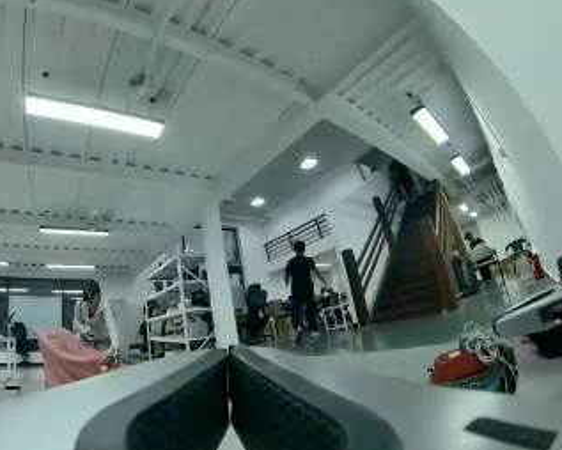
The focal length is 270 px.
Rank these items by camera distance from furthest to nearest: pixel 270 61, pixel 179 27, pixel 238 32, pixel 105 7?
pixel 270 61 → pixel 238 32 → pixel 179 27 → pixel 105 7

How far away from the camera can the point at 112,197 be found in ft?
12.243

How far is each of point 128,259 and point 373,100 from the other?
5.349 metres

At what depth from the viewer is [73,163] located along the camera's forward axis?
2593 mm

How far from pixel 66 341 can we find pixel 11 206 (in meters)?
2.924

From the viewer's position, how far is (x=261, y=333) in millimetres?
5310

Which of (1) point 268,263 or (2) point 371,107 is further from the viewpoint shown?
(1) point 268,263

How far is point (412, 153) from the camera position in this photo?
4.401m

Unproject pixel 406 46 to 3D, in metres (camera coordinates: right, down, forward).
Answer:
(1.420, -1.866, 2.507)

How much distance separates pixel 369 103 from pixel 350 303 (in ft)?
10.123

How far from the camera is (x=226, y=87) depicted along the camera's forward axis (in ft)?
8.106

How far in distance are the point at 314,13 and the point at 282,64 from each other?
22.91 inches

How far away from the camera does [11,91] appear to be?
1.521 m

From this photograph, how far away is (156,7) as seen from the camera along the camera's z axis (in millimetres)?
1512

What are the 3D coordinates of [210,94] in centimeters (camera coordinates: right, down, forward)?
(-69.0, -134.9, 250.2)

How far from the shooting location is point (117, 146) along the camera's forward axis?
2741mm

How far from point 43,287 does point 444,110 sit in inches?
304.24

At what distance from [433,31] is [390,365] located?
2728 millimetres

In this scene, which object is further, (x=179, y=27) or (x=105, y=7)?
(x=179, y=27)

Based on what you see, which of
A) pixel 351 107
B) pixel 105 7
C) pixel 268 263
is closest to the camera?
pixel 105 7

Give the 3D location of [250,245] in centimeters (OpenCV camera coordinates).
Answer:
(-70.9, 49.1, 636.6)

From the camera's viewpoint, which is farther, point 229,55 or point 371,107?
point 371,107

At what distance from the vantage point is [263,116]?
3047mm
